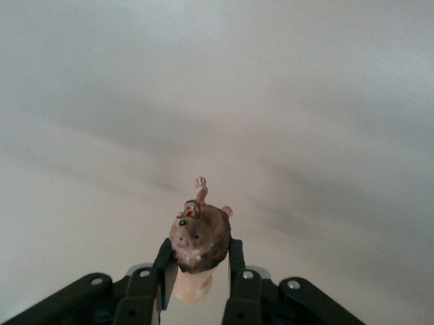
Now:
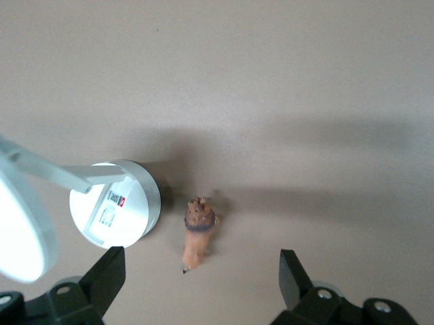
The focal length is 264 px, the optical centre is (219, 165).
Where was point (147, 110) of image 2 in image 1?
out of view
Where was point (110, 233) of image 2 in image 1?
out of view
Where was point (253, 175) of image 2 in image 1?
out of view
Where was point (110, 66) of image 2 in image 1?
out of view
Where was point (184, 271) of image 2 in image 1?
out of view
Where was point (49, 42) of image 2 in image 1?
out of view
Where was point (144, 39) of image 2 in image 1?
out of view
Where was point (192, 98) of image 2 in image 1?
out of view
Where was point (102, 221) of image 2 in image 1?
out of view
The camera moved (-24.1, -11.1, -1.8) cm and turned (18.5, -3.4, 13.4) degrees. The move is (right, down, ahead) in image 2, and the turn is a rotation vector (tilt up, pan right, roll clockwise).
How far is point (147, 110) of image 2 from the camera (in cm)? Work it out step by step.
Same point in image 1: out of view, so can't triangulate
Depth by eye ≈ 35.1 cm
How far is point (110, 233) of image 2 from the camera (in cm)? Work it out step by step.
Same point in image 1: out of view, so can't triangulate
Depth by eye ≈ 35.0 cm
